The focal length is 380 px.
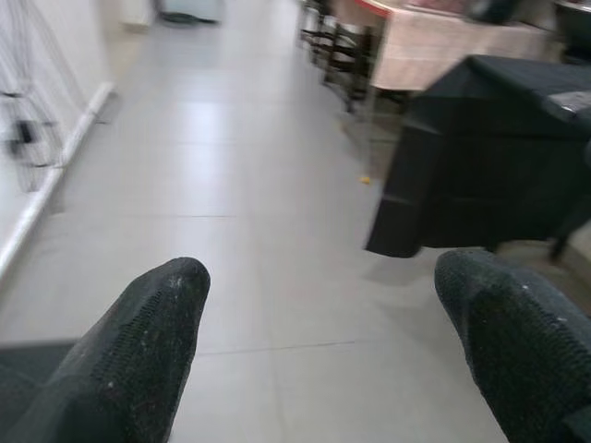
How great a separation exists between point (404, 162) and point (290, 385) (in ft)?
1.89

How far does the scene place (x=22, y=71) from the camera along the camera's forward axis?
1002mm

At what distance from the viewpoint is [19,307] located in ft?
2.92

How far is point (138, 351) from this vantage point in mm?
65

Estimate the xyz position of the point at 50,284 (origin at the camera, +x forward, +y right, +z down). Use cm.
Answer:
(95.2, -63.5, 16.1)

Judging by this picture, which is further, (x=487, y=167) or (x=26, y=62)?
(x=26, y=62)

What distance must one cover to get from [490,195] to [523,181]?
7.3 cm

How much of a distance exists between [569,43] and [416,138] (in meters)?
0.54

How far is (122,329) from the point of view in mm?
67

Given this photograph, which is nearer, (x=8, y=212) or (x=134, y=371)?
(x=134, y=371)

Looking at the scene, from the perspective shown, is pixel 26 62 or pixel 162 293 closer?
pixel 162 293

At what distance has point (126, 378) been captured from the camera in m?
0.06

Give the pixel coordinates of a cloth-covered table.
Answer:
(443, 45)

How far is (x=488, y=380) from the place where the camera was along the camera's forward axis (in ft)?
0.25

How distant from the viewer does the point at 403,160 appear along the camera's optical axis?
0.87 m

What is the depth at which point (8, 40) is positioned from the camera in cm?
93.2

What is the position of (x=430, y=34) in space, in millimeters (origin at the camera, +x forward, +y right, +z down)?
(1093, 387, -550)
